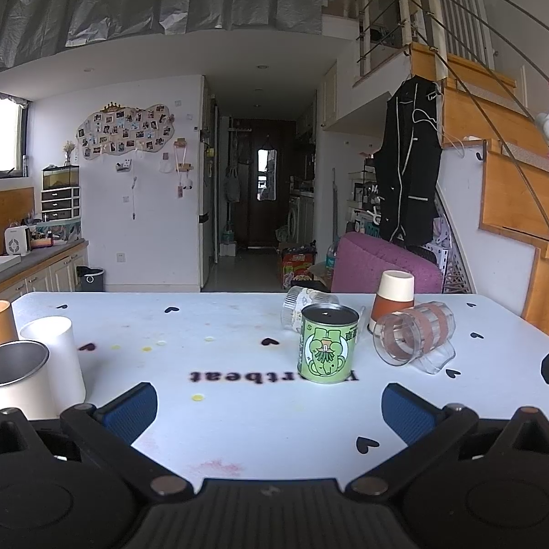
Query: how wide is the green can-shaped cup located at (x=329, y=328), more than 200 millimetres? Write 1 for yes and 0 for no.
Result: 0
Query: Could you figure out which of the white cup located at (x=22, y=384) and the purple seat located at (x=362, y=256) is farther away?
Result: the purple seat
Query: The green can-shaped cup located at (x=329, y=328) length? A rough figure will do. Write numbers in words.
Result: one hundred three millimetres
